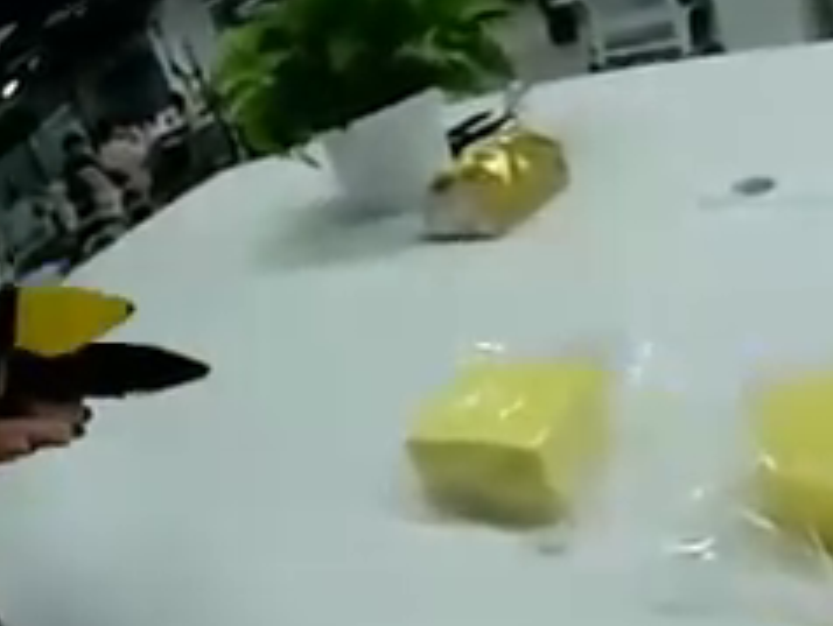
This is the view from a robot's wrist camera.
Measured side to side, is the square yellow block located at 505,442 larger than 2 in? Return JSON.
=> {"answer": true}
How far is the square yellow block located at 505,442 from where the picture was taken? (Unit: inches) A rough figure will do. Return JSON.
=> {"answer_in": 14}
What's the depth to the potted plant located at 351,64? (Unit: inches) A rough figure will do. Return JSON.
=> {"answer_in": 29}
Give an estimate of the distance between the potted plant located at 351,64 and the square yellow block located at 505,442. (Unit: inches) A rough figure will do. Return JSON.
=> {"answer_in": 22}
